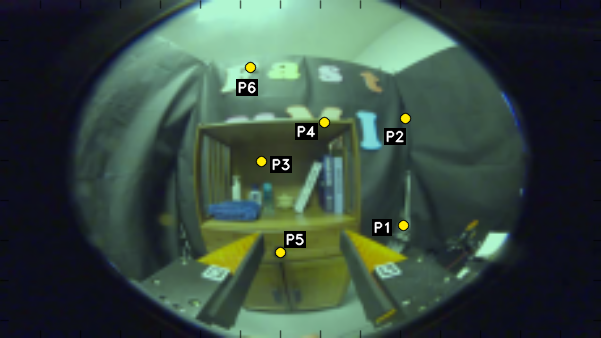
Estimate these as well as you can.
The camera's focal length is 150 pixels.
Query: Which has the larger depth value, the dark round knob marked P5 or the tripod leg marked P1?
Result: tripod leg
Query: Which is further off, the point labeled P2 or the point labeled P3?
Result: point labeled P2
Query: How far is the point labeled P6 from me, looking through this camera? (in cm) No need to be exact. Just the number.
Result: 90
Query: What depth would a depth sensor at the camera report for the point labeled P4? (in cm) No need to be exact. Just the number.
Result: 51
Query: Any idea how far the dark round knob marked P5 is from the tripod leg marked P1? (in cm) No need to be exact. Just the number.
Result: 129
